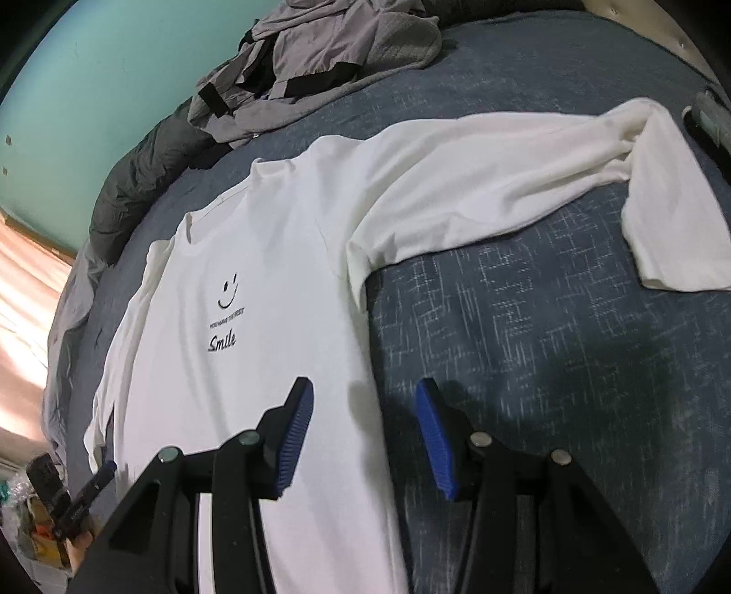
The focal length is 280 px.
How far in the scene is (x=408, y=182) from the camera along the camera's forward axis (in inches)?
7.33

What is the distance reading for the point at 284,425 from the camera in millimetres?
85

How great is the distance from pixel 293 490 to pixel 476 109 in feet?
1.144

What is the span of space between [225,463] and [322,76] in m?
0.523

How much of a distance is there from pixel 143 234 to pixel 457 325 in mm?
890

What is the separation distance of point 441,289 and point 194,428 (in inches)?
9.20

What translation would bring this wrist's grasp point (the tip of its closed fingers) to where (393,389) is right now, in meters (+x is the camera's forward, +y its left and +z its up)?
(0.020, -0.014, -0.005)

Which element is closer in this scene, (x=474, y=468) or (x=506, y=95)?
(x=474, y=468)

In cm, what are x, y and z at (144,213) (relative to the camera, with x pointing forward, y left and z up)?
(69.1, 75.6, 34.4)

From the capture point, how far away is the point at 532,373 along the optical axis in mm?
116

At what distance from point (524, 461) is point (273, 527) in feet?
0.517

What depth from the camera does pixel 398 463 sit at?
13.0 cm

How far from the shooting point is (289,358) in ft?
0.581

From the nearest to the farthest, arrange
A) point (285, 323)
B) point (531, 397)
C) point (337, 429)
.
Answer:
point (531, 397) → point (337, 429) → point (285, 323)

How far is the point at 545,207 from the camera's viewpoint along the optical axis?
0.435 ft

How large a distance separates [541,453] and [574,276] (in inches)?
3.65

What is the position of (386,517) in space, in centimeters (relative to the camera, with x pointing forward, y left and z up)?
(11.2, -1.0, -10.1)

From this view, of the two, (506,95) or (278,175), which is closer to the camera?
(506,95)

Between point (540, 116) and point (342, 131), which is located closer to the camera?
point (540, 116)

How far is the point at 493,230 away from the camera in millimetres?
142

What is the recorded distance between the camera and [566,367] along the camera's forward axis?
0.108m

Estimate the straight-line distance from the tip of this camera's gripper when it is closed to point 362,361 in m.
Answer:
0.026

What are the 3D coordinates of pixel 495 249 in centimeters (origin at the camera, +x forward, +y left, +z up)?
(14.7, -7.5, 3.7)

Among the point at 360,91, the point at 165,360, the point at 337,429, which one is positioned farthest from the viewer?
the point at 360,91

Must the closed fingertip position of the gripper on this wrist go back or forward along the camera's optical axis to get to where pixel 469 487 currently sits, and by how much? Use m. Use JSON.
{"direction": "back", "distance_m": 0.068}

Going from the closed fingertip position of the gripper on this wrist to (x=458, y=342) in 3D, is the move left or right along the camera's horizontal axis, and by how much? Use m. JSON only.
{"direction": "right", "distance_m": 0.047}

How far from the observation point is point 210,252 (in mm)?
302
